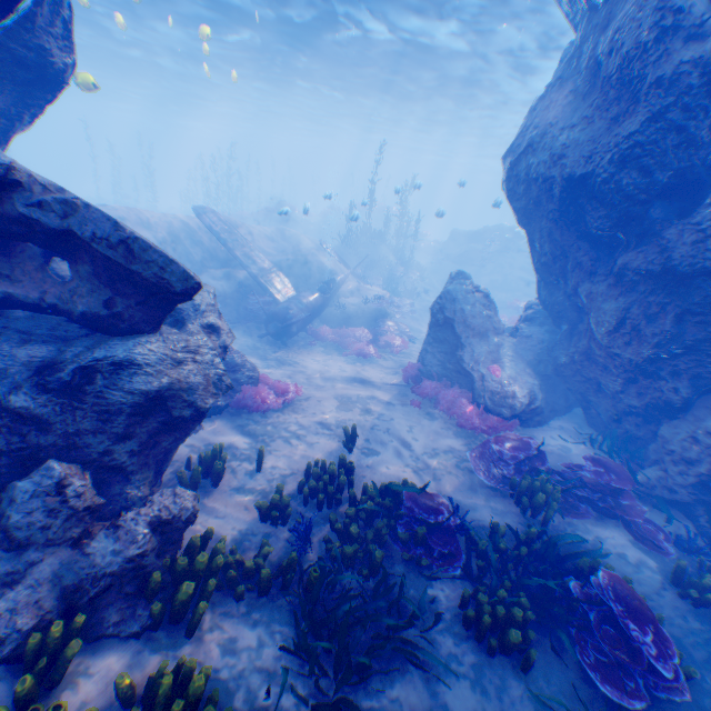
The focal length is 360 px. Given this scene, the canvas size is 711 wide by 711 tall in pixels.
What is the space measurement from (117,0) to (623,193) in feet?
84.1

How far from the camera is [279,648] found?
4316 millimetres

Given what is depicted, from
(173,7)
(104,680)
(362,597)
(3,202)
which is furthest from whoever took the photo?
(173,7)

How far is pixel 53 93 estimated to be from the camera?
6844 millimetres

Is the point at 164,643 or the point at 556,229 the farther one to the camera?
the point at 556,229

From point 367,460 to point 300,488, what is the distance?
1.80 metres

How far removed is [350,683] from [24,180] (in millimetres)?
6853

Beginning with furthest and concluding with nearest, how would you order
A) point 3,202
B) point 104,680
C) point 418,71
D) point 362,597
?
point 418,71, point 362,597, point 3,202, point 104,680

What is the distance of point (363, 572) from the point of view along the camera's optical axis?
5.46 meters

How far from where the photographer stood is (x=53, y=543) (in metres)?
3.91

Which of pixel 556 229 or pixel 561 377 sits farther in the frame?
pixel 561 377

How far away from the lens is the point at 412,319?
75.7ft

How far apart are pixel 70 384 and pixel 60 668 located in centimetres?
303

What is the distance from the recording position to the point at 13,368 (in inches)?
178

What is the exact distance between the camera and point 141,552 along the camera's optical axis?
4.16 m

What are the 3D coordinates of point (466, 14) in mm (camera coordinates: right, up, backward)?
(4625, 14247, -14875)

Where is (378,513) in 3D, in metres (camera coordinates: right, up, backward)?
(0.43, -2.98, -6.70)

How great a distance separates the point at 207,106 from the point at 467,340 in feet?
166

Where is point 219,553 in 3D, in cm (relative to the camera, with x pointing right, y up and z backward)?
(-182, -265, -475)

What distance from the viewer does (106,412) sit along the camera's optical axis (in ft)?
15.7

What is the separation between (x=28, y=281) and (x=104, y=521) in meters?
3.50

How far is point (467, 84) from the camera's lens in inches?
917

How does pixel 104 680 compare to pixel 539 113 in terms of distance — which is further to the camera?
pixel 539 113
